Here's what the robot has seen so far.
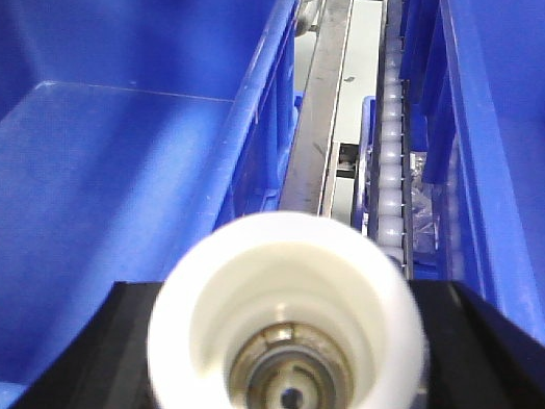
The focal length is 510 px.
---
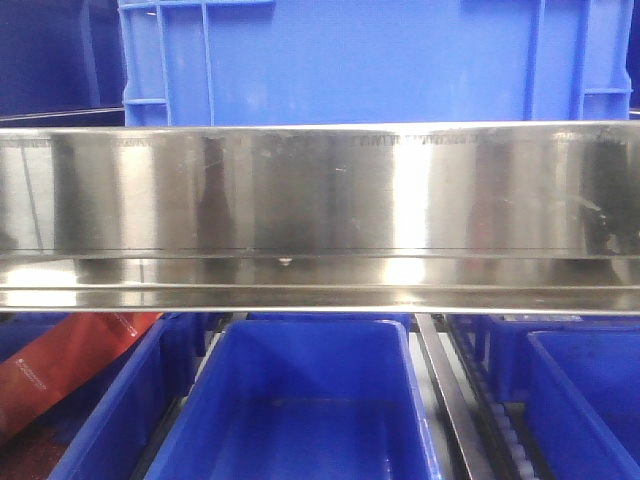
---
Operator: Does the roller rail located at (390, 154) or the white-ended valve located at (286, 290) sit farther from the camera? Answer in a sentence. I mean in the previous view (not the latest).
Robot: My answer is the roller rail.
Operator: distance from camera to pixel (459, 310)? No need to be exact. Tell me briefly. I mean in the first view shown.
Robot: About 10 cm.
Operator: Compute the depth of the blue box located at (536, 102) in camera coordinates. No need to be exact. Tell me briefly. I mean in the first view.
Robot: Around 52 cm.
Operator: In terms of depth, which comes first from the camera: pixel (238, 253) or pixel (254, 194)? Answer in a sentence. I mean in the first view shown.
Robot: That would be pixel (238, 253).
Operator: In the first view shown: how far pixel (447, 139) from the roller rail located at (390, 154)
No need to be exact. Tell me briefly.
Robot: About 14 cm.
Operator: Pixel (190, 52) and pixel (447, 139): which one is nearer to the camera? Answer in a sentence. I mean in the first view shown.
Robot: Pixel (447, 139) is nearer the lens.
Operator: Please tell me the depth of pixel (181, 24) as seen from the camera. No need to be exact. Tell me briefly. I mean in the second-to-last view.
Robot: 54 cm, roughly.
